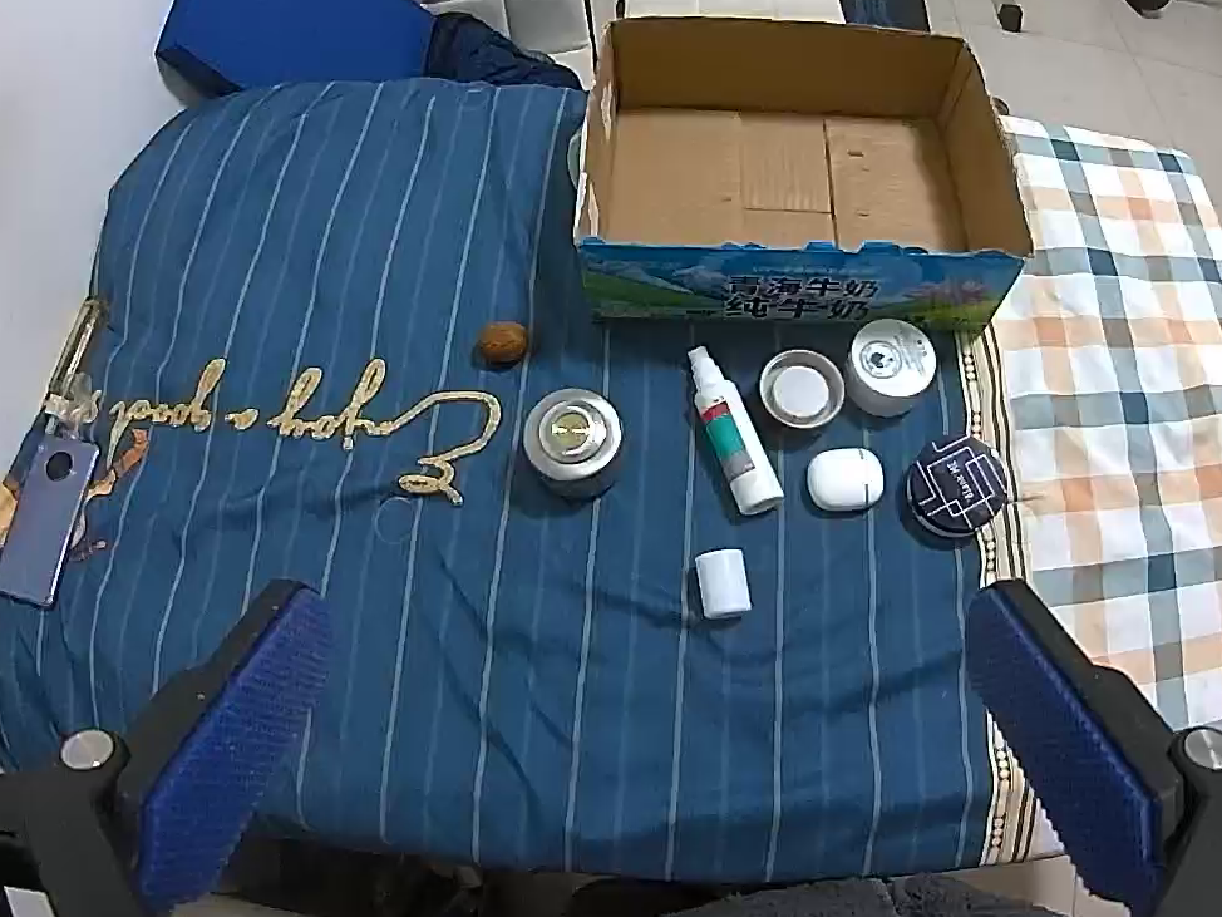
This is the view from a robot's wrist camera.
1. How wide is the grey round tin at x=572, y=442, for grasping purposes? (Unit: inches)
2.6 in
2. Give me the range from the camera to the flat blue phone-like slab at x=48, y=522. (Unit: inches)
19.1 in
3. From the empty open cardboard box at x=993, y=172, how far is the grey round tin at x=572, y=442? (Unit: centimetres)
39.2 cm
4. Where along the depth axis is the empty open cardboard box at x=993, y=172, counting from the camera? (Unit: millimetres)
564 mm
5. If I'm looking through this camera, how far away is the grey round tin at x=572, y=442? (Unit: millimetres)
511 mm
